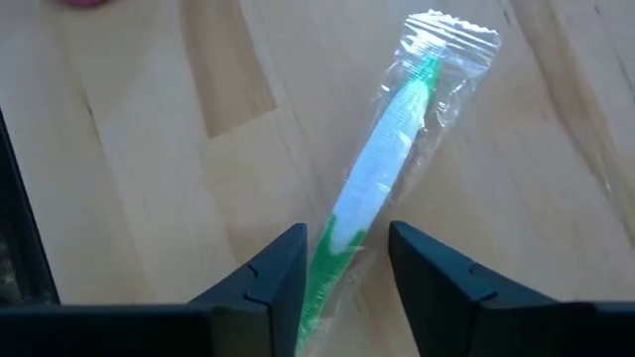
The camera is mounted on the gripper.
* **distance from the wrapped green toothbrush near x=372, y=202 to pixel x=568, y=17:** 0.072 metres.
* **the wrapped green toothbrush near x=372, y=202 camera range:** 0.085 metres.
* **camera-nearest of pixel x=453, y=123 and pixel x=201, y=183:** Pixel x=453, y=123.
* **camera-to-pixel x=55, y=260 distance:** 0.121 metres.
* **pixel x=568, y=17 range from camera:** 0.085 metres.
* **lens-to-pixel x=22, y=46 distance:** 0.120 metres.
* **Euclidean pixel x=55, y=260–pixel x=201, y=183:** 0.070 metres.
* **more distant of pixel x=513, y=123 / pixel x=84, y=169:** Pixel x=84, y=169.
